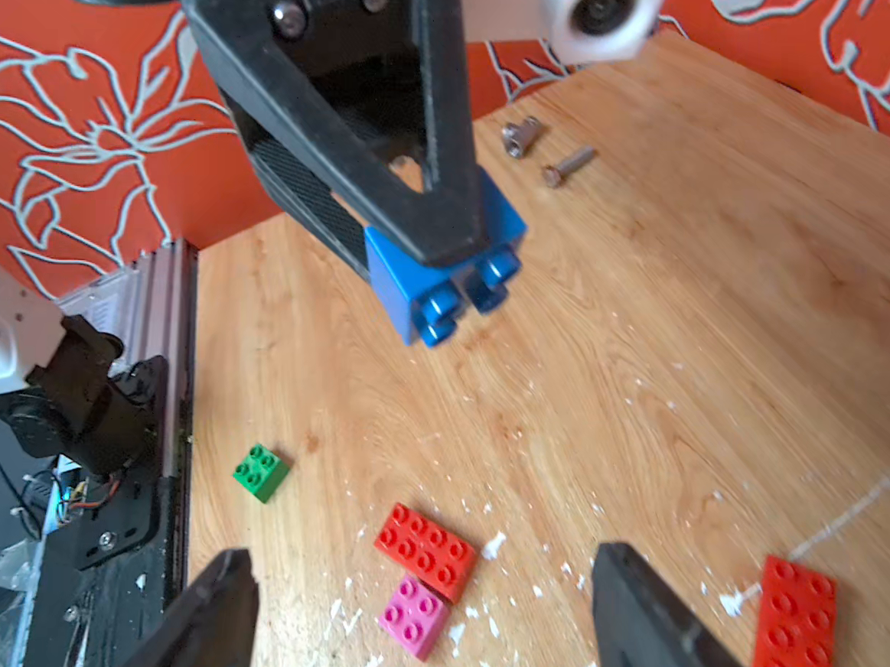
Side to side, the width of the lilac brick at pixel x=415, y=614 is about 3.5 cm.
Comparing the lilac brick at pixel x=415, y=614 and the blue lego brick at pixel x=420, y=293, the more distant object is the lilac brick.
